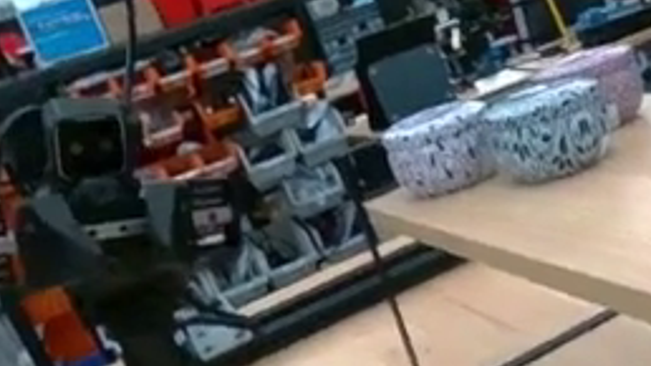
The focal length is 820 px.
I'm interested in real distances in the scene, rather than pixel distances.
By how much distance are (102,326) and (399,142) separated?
387 mm

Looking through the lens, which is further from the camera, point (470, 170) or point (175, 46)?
point (175, 46)

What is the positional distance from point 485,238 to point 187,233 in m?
0.276

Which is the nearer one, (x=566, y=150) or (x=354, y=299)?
(x=566, y=150)

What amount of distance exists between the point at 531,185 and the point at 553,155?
0.023 meters

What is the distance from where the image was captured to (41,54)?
2248 millimetres

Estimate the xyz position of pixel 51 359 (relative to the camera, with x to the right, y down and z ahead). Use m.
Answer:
(-0.882, 0.585, 2.781)

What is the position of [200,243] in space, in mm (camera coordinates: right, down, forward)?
(-84, 43, 586)

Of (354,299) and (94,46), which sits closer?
(354,299)

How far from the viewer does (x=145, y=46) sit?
234.6 centimetres

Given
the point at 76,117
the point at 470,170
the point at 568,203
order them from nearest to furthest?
the point at 568,203 → the point at 470,170 → the point at 76,117

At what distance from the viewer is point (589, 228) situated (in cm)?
31.4

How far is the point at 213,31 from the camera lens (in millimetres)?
2371

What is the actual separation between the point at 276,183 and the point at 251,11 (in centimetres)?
48.3

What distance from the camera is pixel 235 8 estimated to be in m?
2.405

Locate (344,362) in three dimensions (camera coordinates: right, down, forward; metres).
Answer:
(0.017, 0.148, 0.668)

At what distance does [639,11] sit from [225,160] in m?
1.501

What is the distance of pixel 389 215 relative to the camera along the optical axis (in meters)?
0.461

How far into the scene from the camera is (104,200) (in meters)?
0.565

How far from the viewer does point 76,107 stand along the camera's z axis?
0.571 meters

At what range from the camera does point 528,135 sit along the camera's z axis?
39.0 centimetres

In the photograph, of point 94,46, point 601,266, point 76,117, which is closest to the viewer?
point 601,266

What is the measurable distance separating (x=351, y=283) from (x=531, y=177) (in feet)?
1.426
